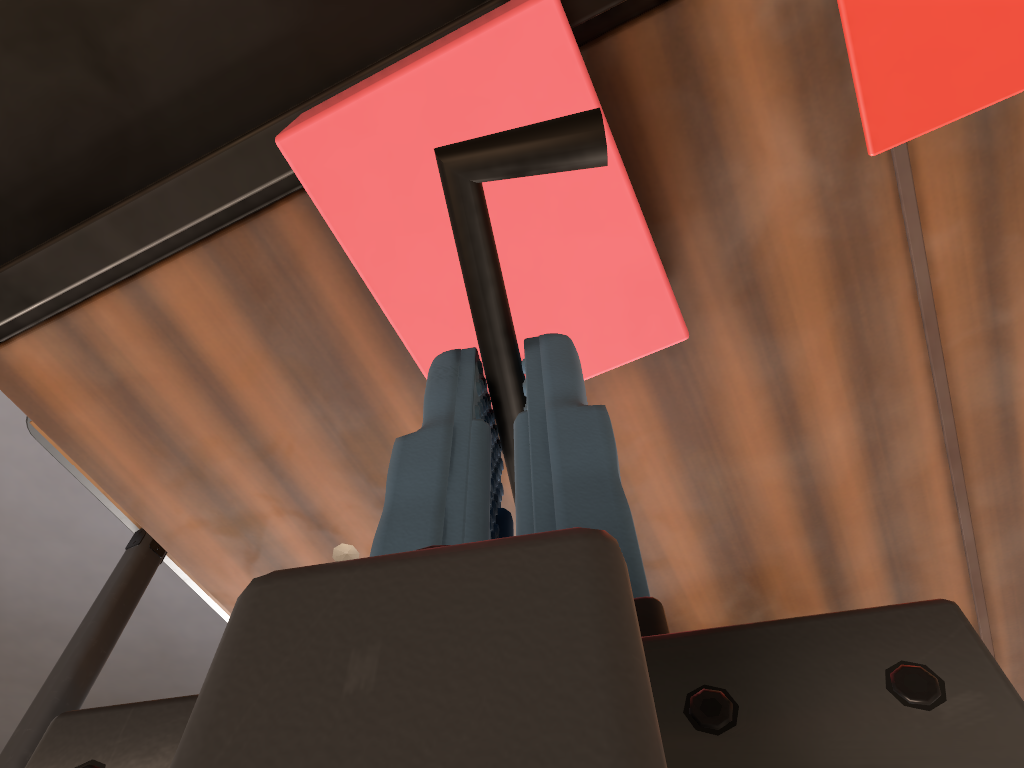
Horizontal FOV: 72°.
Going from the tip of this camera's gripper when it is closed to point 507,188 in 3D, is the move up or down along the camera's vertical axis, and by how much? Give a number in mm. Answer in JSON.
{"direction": "up", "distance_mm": 68}

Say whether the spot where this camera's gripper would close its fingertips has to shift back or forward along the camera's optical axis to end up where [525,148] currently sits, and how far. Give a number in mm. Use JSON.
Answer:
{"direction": "back", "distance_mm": 38}

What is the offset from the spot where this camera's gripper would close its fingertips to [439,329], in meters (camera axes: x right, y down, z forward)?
(-0.027, -0.023, 0.108)

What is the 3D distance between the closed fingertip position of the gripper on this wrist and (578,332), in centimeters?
11.4

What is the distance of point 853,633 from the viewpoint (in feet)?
0.22

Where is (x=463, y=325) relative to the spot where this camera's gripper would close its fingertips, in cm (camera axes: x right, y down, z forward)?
(-1.8, -2.4, 10.7)

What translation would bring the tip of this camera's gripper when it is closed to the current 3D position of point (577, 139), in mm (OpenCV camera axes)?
(11, -44, -39)

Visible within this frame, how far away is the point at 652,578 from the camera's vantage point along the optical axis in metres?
0.40

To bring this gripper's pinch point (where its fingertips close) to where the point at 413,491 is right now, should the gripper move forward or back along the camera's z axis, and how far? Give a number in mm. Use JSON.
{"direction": "back", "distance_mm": 45}

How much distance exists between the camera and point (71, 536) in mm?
1442

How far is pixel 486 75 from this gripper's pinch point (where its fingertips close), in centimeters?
11.5

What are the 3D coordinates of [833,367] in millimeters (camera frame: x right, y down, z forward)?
(150, -8, 330)

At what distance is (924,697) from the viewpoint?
0.06 m

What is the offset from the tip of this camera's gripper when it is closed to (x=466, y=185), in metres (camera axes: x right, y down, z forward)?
(-0.008, -0.037, -0.035)

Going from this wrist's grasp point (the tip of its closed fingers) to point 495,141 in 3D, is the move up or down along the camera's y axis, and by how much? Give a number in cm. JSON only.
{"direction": "up", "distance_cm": 4.4}

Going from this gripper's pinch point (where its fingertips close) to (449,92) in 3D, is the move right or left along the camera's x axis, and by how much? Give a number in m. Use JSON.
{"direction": "left", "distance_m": 0.019}

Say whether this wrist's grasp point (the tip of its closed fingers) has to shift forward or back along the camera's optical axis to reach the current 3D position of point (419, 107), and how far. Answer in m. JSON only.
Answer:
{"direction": "forward", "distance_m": 0.066}

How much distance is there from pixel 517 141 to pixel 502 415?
0.06 m
